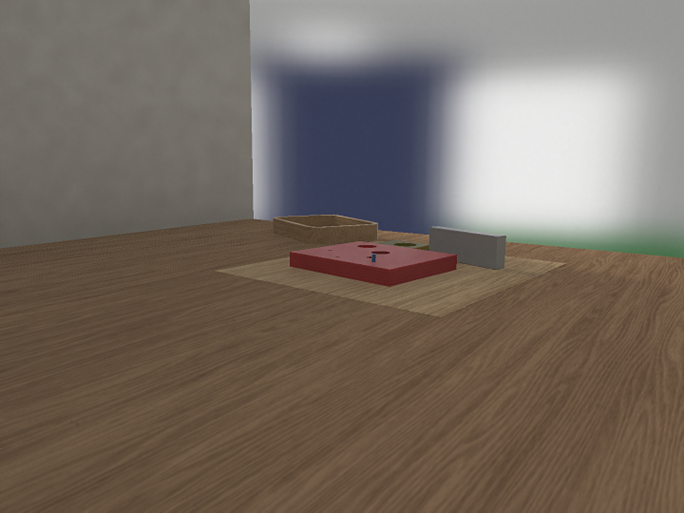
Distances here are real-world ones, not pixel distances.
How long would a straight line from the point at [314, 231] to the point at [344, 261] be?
25.3 cm
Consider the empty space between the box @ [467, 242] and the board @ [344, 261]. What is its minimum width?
3.7 cm
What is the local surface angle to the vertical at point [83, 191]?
0 degrees
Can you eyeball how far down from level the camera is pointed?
10 degrees
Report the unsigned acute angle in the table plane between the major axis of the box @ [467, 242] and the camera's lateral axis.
53 degrees
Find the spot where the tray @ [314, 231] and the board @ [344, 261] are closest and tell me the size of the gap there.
10.7 cm
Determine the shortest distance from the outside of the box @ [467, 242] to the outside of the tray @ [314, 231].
16.5 cm
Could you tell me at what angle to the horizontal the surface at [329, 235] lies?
90 degrees
